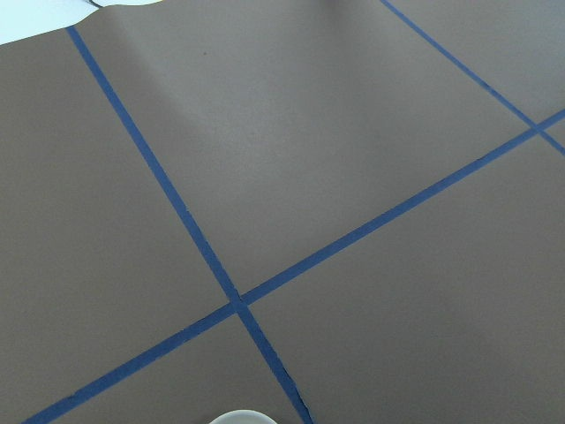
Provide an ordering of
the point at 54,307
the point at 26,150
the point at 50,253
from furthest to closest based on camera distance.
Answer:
the point at 26,150 > the point at 50,253 > the point at 54,307

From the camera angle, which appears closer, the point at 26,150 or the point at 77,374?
the point at 77,374

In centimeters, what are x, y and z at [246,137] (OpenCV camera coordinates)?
(-3.8, -8.0, 42.6)

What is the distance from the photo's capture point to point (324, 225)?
1.249 feet

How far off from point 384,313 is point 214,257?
151 millimetres

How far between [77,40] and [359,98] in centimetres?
33.4

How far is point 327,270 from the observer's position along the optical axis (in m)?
0.36

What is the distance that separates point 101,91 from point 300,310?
0.31 m

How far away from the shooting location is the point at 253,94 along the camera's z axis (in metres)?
0.46

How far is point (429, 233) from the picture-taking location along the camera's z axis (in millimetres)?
387

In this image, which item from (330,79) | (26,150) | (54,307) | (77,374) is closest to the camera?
(77,374)

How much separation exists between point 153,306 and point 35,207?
144 mm

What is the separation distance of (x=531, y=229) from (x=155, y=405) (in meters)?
0.37

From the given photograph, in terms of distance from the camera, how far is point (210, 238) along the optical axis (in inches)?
14.28

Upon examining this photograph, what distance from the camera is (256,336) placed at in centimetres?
32.3

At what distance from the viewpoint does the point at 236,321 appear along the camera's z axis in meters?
0.33

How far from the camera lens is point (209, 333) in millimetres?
320

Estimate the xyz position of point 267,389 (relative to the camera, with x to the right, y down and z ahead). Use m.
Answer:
(-0.012, 0.130, 0.303)

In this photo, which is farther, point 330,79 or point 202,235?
point 330,79

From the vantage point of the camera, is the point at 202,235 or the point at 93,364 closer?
the point at 93,364

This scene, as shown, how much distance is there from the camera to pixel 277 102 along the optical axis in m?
0.46

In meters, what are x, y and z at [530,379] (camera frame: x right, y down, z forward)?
(0.197, 0.132, 0.326)

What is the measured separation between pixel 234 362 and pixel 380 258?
155 mm
